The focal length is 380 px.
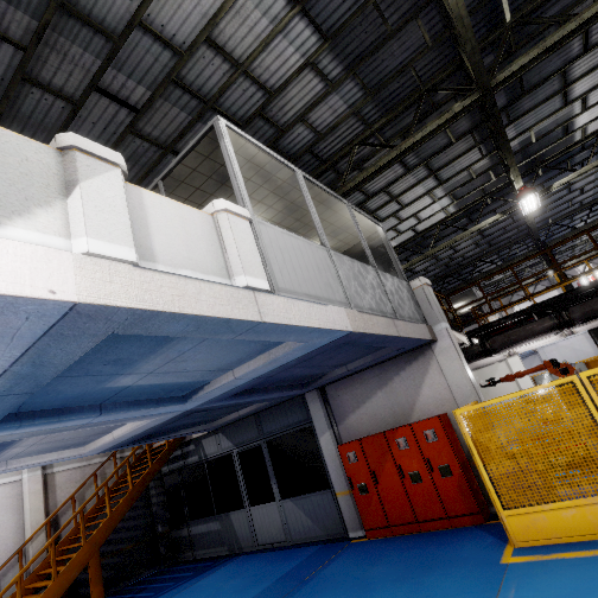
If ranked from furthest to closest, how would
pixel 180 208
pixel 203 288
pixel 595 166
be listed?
pixel 595 166 → pixel 180 208 → pixel 203 288

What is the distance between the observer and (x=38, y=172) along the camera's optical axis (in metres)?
2.77

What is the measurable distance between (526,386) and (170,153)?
56.5 ft

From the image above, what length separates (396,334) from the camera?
7231 mm

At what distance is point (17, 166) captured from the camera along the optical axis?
265cm

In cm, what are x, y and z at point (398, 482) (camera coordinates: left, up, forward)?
(-228, -426, 886)

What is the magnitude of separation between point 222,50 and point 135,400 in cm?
626

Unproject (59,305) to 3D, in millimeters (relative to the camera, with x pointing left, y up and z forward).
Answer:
(1601, -45, 2466)

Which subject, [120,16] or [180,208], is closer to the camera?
[180,208]

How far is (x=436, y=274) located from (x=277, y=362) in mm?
18640

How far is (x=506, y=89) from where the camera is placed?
1015cm

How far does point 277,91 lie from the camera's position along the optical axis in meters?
7.84

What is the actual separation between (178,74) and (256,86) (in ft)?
5.10

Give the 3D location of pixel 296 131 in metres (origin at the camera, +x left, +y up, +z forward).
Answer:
(0.09, 3.98, 9.07)

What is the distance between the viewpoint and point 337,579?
284 inches

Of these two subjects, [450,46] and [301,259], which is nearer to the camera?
[301,259]

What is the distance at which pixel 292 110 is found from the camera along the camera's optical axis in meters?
8.49

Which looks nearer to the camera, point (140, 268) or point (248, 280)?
point (140, 268)

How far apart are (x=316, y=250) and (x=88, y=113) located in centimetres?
508

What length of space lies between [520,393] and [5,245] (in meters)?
7.22

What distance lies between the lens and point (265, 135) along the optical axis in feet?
29.2

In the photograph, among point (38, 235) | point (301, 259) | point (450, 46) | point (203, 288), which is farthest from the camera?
point (450, 46)

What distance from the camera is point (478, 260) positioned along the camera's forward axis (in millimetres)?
22256
